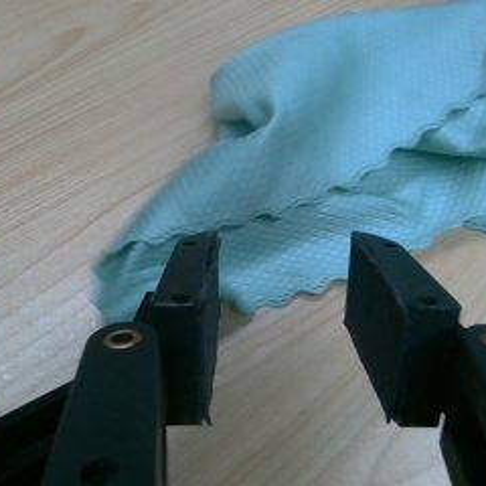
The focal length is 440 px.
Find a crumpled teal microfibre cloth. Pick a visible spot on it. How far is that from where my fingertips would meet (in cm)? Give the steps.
Where the fingertips would meet: at (281, 268), depth: about 11.2 cm
Crumpled teal microfibre cloth: at (377, 160), depth: about 15.5 cm
Forward = object depth - fingertip depth = 15.5 - 11.2 = 4.3 cm
Right of the fingertips: about 3.8 cm
Down from the fingertips: about -3.5 cm
Total distance = sqrt(forward^2 + right^2 + down^2) = sqrt(4.3^2 + 3.8^2 + (-3.5)^2) = 6.7 cm
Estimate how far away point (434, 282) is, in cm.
8.0
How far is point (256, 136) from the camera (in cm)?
14.5
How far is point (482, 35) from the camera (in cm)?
16.7
